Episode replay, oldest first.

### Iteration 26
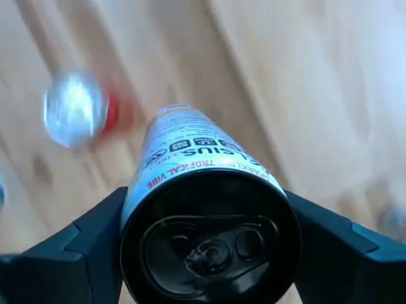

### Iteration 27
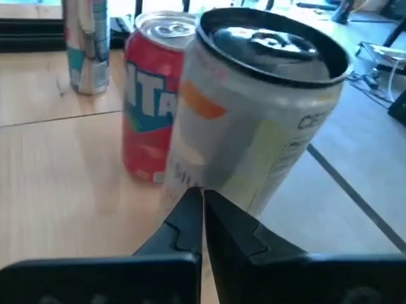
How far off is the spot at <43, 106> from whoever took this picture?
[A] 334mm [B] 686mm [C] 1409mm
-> A
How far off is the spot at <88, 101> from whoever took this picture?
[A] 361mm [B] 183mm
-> A

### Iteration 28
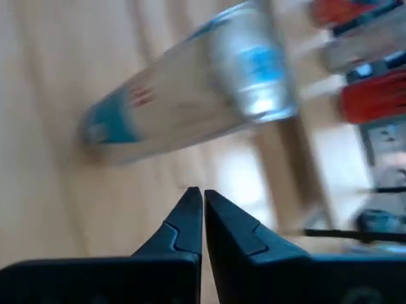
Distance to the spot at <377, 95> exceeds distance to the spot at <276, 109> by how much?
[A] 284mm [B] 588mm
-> A
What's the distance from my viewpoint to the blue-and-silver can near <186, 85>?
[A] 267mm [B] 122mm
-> B
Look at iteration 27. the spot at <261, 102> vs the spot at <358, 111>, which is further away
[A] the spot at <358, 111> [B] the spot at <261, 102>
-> A

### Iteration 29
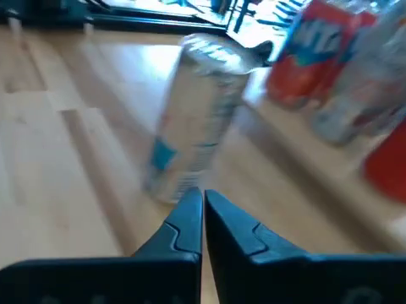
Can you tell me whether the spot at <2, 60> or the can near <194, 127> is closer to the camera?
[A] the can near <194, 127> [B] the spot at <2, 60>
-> A
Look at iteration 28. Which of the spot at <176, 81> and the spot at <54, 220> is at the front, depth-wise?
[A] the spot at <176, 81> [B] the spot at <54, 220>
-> A
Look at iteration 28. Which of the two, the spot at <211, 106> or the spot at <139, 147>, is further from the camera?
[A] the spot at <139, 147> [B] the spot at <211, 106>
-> A
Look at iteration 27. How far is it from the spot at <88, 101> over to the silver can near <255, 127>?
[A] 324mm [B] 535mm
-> A
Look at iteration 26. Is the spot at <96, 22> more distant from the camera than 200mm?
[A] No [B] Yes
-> B
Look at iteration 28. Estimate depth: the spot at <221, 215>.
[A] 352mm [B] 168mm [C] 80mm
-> C
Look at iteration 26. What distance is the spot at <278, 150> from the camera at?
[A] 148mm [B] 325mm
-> B
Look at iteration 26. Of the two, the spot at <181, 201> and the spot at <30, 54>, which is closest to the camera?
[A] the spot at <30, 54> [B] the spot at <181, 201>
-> B
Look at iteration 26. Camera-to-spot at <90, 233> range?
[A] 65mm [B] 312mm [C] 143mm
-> A
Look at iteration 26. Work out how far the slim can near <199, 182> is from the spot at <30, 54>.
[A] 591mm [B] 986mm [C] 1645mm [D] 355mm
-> D
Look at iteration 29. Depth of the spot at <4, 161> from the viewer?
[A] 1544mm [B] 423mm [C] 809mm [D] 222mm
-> D
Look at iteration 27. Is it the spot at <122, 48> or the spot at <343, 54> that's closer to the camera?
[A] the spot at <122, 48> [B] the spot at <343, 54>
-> B
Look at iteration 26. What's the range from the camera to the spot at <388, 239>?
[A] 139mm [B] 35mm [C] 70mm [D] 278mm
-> C
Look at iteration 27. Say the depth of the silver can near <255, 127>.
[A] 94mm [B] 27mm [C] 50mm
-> A
